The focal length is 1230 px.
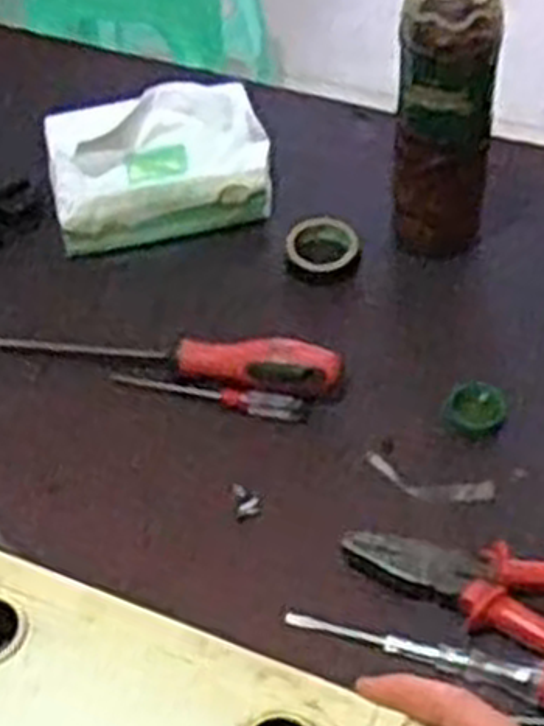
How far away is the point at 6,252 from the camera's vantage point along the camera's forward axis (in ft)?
2.773

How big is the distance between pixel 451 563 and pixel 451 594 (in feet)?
0.055

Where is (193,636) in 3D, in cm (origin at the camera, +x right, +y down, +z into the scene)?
(-3.6, 12.7, 56.1)

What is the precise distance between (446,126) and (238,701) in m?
0.369

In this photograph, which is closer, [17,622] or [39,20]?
[17,622]

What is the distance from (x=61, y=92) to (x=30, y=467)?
1.098ft

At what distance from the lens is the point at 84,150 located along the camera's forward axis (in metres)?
0.786

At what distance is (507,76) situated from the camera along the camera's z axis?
6.247ft

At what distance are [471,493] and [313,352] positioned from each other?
125 mm

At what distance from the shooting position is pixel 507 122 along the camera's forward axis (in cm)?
192.3

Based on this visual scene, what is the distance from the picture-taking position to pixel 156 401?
75.9 cm

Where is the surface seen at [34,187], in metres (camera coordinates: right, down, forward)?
(-0.167, -0.123, 0.860)

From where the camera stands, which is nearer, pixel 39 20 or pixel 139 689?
pixel 139 689

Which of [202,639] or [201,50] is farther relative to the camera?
[201,50]

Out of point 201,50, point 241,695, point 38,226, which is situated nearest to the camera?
point 241,695

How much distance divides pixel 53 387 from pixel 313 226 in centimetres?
19.9

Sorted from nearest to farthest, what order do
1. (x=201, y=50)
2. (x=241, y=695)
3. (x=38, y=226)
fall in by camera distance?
(x=241, y=695) < (x=38, y=226) < (x=201, y=50)

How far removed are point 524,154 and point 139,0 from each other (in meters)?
0.935

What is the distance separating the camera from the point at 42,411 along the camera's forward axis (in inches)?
30.32

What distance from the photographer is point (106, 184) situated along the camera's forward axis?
0.799 meters

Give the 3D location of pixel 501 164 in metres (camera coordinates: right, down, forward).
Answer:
(0.160, -0.139, 0.869)

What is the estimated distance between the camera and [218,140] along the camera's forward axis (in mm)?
814

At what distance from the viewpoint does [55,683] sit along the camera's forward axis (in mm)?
547
